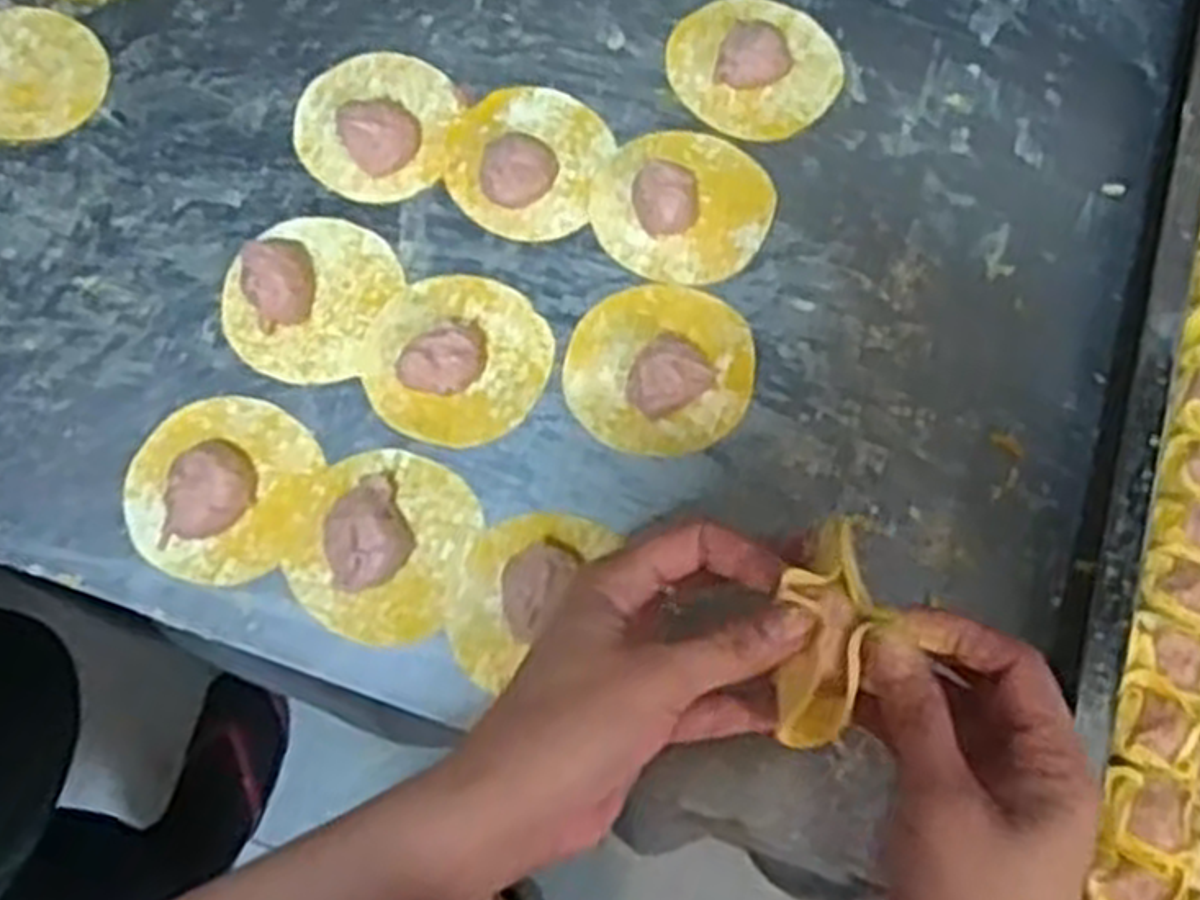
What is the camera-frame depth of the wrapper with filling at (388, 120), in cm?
59.5
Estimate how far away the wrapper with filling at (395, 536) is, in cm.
51.4
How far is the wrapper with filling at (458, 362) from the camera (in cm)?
54.6
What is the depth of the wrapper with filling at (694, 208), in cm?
57.2
